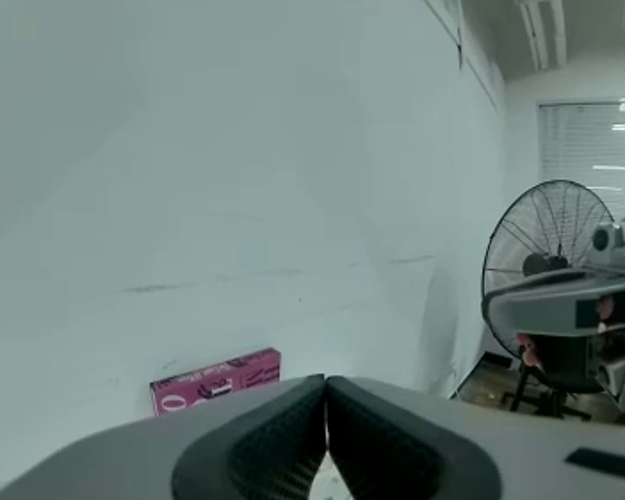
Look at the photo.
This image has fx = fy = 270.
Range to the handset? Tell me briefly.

I can't tell, because I don't see any handset.

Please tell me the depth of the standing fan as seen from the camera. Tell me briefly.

Estimated at 0.898 m.

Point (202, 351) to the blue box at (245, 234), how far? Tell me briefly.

This photo doesn't show any blue box.

